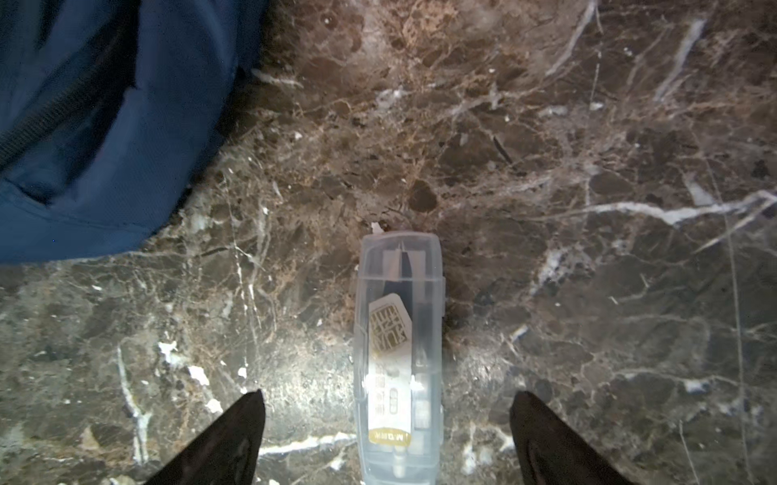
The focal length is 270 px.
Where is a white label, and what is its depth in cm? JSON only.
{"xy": [389, 372], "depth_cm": 13.9}
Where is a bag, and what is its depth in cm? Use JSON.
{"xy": [119, 76], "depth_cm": 11.2}
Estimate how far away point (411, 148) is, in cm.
15.3
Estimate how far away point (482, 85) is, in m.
0.149
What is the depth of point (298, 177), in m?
0.158
